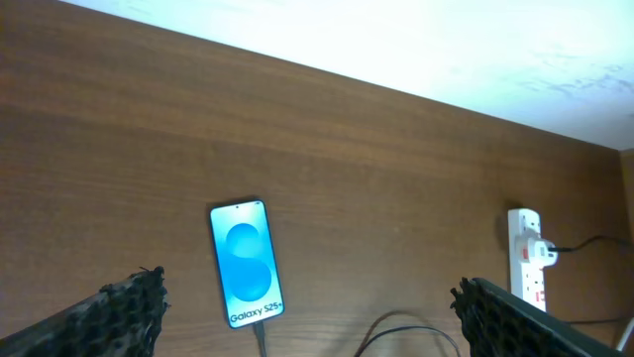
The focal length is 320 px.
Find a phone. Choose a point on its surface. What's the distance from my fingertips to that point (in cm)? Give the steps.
Where the fingertips would meet: pixel (315, 293), depth ≈ 9.5 cm
Phone: pixel (241, 232), depth ≈ 43.2 cm
Ahead = object depth - fingertip depth = 43.2 - 9.5 = 33.7 cm
Right of the fingertips ≈ -10.3 cm
Down from the fingertips ≈ 3.8 cm
Total distance = √(ahead² + right² + down²) = √(33.7² + (-10.3)² + 3.8²) = 35.4 cm
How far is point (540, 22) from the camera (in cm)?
39.8
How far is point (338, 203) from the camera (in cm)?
50.4
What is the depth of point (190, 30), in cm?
45.3
